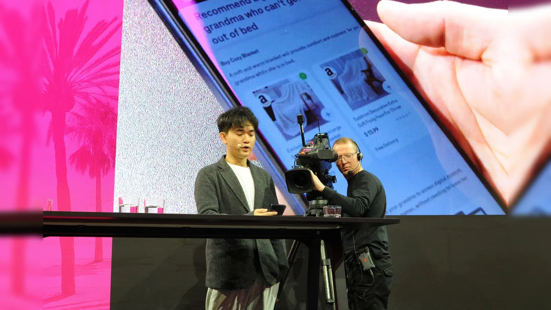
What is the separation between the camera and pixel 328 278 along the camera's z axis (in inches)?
77.8

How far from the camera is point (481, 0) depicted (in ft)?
10.8

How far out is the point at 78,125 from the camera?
2.87 m

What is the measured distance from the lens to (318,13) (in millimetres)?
3250

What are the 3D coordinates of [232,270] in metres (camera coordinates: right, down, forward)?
(-0.20, 0.55, 2.12)

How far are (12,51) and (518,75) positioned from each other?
3506 mm

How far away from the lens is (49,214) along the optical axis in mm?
1534

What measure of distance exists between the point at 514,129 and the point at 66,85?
3.07 metres

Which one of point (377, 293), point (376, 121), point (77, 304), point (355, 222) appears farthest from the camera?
point (376, 121)

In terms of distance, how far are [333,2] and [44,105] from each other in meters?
2.09

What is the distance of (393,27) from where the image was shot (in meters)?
3.28

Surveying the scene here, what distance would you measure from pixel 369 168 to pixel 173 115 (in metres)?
1.41

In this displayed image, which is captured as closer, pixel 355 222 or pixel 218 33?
pixel 355 222

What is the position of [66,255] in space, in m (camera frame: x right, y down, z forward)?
(-1.29, 0.62, 2.75)

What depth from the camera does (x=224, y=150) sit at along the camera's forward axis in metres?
3.08

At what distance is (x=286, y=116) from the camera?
3.18 metres

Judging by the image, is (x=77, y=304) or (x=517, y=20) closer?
(x=77, y=304)

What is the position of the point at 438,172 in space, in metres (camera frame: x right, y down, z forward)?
(1.18, 0.13, 3.22)

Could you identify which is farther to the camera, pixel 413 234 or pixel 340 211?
pixel 413 234

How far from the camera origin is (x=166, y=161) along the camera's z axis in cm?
298

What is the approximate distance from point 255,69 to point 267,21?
1.20 feet

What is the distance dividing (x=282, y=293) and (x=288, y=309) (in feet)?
0.36

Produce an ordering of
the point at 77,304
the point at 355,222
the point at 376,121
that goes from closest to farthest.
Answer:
1. the point at 355,222
2. the point at 77,304
3. the point at 376,121
